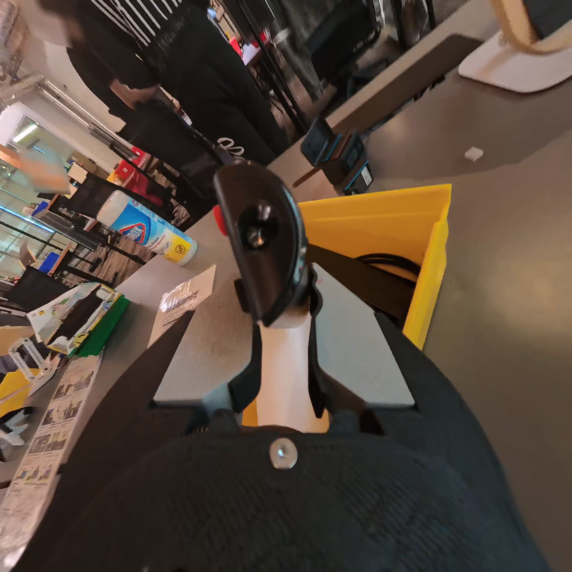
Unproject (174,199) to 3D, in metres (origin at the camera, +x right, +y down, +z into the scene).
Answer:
(-1.144, -0.885, 2.461)

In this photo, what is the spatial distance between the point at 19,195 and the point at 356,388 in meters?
7.436

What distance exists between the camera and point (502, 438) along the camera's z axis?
0.182m

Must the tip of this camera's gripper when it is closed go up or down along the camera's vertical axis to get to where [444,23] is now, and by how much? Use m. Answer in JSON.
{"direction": "up", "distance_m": 0.492}

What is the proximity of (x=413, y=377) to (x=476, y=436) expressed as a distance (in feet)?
0.058

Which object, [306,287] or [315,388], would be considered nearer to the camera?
[306,287]

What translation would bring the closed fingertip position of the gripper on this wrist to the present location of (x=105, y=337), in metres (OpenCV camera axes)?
(-0.547, 0.170, 0.577)

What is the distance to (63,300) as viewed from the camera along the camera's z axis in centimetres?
86.5

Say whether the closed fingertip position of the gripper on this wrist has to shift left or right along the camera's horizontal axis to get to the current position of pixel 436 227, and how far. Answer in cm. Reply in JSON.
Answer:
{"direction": "right", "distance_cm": 11.2}

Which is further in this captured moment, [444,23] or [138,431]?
[444,23]

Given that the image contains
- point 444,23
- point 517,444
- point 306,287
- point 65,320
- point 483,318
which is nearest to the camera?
point 306,287

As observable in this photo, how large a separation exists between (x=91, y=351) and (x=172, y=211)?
6.415ft

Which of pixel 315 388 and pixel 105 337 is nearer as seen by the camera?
pixel 315 388

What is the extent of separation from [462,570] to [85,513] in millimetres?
63

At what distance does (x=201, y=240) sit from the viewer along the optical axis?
67.5 cm

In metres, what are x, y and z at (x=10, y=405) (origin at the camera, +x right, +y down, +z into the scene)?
(-1.009, 0.435, 0.878)

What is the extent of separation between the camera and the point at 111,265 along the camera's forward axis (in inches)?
175.04

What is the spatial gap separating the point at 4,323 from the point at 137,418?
6.285 feet

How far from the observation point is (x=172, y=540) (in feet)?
0.129

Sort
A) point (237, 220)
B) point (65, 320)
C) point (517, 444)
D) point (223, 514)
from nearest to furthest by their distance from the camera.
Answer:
1. point (223, 514)
2. point (237, 220)
3. point (517, 444)
4. point (65, 320)

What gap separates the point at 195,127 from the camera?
123.4 centimetres

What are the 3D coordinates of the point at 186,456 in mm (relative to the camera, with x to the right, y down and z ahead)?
(-20, 35, 49)

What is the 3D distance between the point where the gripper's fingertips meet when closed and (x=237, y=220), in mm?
80

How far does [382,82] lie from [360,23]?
4.844ft

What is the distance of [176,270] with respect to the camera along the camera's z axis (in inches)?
27.01

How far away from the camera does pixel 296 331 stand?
0.322 meters

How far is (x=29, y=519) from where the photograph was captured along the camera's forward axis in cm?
53.7
